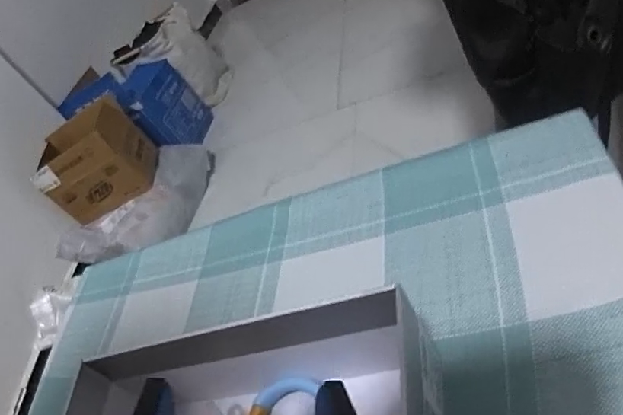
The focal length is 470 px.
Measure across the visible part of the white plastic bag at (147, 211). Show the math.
True span: about 44.0 cm
Endpoints: (89, 263), (212, 155)
Apparent span = sqrt((212 - 89)^2 + (263 - 155)^2) = 164 px
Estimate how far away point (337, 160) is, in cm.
103.0
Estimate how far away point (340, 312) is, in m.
0.18
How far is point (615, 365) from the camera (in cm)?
14.4
